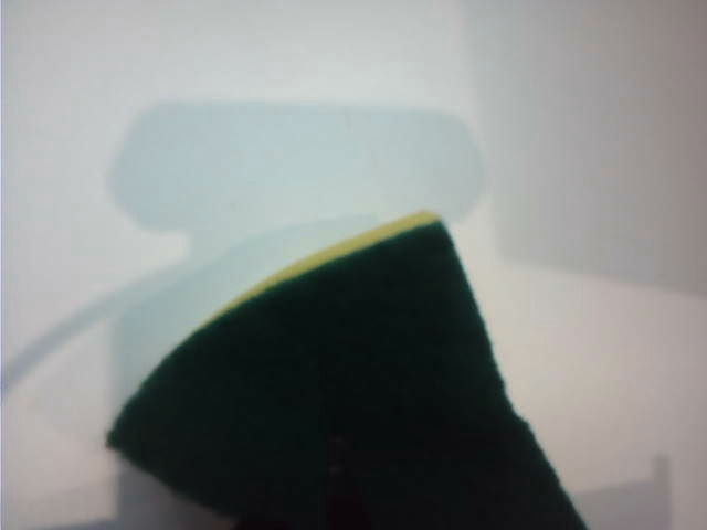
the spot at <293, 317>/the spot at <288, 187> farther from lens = spot at <288, 187>
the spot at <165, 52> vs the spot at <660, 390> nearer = spot at <165, 52>
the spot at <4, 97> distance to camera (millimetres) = 97
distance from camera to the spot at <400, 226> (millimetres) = 115
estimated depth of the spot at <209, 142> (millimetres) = 107
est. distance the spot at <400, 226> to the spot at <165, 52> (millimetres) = 62
